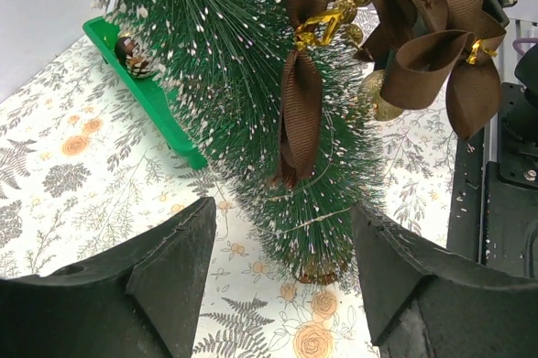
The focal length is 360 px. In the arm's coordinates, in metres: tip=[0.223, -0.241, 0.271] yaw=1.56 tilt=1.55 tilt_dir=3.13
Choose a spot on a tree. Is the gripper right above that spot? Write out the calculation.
Tree: at (198, 2)
Going straight down, the gripper lands at: (281, 208)
Error right in the image ≈ -0.022 m
Error up in the image ≈ 0.023 m
Image right, in the arm's axes = (cos(yaw), sin(yaw)) = (cos(1.56), sin(1.56)) = (0.011, 1.000)
Image up, in the arm's axes = (-sin(yaw), cos(yaw)) = (-1.000, 0.011)
Move = error right · image right + error up · image up = -0.022 · (0.011, 1.000) + 0.023 · (-1.000, 0.011) = (-0.023, -0.022) m
Target = tip + move = (0.223, -0.241) + (-0.023, -0.022) = (0.200, -0.263) m
Length of the move = √((-0.023)² + (-0.022)²) = 0.032 m
Lined up (within 0.02 m)? 0.032 ≥ 0.02, so no
